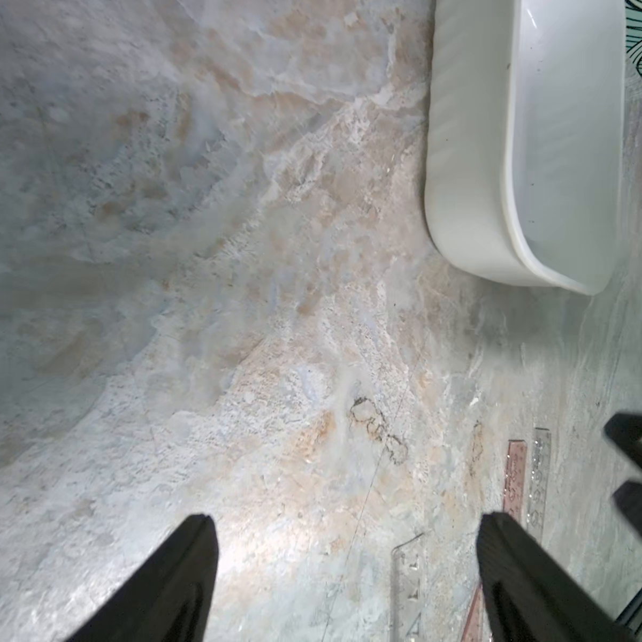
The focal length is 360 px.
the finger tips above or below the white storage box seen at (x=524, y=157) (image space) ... Below.
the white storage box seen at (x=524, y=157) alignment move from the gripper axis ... Right 156 mm, up 70 mm.
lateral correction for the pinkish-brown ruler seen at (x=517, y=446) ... Right.
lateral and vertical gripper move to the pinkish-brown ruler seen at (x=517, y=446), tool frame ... Right 148 mm, down 140 mm.
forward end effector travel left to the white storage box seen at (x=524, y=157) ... 283 mm.
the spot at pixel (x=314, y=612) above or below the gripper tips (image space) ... Below.
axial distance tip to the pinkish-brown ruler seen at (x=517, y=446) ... 172 mm.
